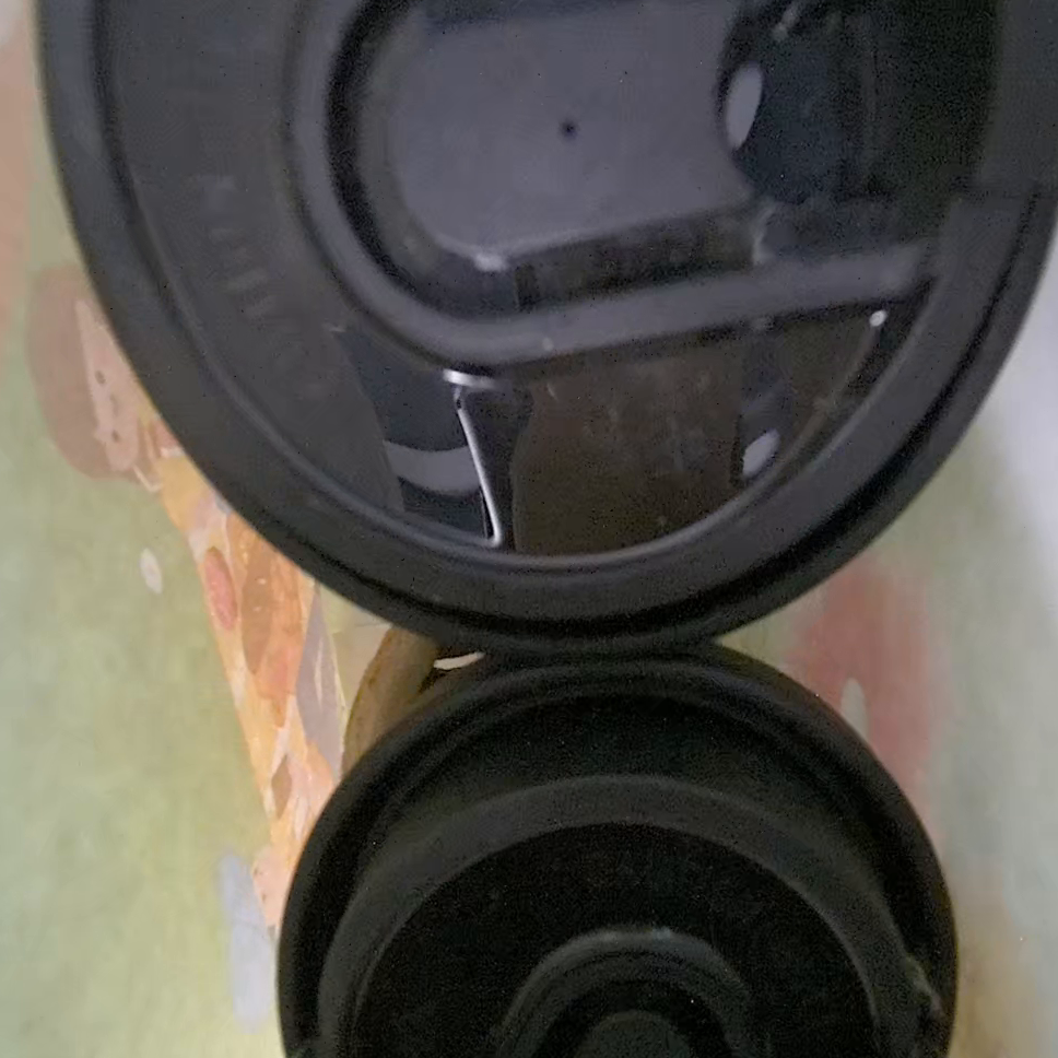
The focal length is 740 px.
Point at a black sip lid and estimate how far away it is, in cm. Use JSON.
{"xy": [564, 274], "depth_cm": 6.4}
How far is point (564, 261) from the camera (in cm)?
6.4
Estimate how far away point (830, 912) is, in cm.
7.5
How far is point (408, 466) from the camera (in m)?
0.07
